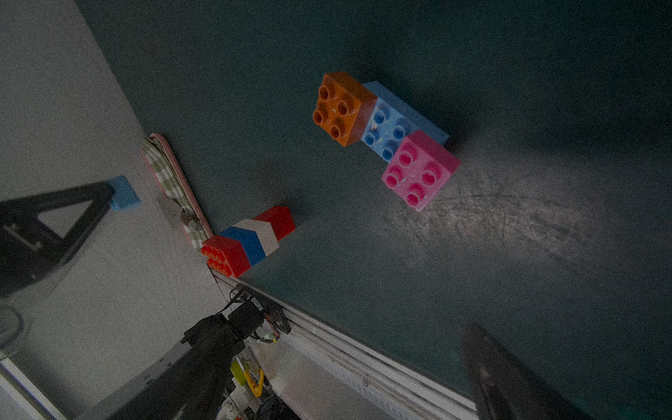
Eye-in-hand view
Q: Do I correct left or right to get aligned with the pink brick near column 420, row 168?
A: Right.
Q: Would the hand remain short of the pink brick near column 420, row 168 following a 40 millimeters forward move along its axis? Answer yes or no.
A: Yes.
